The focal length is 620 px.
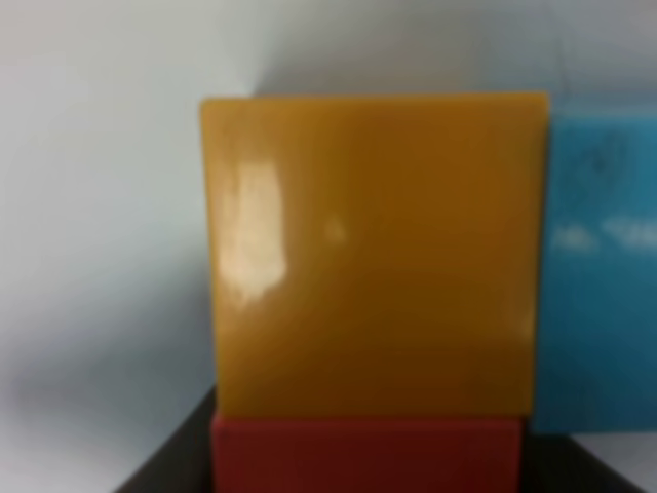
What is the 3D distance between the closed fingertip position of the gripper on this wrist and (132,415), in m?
0.041

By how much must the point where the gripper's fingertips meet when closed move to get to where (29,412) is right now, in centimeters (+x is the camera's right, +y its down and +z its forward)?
(-6.1, 0.2, 0.3)

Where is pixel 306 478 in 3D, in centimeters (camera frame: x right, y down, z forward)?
(-0.3, 3.1, 8.5)

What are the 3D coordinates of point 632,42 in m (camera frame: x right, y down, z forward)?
(0.048, -0.033, 0.101)

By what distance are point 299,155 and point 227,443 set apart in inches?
1.56

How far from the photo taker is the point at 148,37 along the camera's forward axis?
0.104m

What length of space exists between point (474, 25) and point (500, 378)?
56 mm

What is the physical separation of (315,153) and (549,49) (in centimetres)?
5.0

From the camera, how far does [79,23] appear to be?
0.104 meters

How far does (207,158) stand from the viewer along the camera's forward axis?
76 millimetres

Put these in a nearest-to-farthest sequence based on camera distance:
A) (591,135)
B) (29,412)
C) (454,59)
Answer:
(591,135)
(454,59)
(29,412)

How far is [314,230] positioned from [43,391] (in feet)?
0.250

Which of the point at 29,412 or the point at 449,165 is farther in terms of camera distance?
the point at 29,412

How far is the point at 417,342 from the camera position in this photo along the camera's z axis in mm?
80

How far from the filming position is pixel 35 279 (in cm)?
11.7

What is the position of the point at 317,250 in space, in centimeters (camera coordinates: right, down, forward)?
(-0.2, 0.0, 7.8)

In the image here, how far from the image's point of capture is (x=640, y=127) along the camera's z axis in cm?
7.3

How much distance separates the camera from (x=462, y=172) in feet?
0.246

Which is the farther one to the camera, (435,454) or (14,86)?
(14,86)

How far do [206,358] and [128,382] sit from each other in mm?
16

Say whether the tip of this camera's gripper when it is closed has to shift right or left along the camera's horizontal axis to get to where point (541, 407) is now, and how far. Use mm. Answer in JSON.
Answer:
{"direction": "right", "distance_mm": 25}

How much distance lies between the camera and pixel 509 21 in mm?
101

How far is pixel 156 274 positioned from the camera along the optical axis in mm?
115

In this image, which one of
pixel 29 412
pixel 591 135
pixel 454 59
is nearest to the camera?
pixel 591 135
